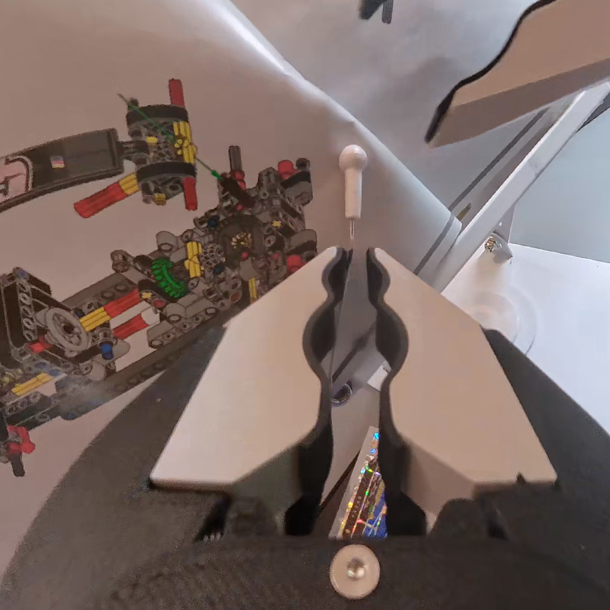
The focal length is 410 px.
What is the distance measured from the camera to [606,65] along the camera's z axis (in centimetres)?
8.2

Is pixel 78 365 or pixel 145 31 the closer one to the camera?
pixel 145 31

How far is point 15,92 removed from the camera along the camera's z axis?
129mm

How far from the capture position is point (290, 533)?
1.065ft

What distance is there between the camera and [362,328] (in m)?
0.163

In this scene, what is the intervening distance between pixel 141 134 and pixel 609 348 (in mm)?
293

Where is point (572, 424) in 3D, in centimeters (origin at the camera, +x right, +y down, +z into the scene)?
(4.8, 2.1, 6.8)

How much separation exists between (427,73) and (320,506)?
310mm

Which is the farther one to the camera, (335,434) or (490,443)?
(335,434)

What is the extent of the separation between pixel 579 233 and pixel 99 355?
1.118 feet

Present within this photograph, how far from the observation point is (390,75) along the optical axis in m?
0.160

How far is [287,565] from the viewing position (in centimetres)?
5.3

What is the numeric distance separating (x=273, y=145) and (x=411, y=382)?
0.333ft

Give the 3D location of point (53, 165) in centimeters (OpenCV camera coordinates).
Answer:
(-7.5, -4.3, 13.6)

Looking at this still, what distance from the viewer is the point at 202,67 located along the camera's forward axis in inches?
5.35

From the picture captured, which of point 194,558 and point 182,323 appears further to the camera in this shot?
point 182,323

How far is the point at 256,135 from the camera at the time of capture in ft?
0.471
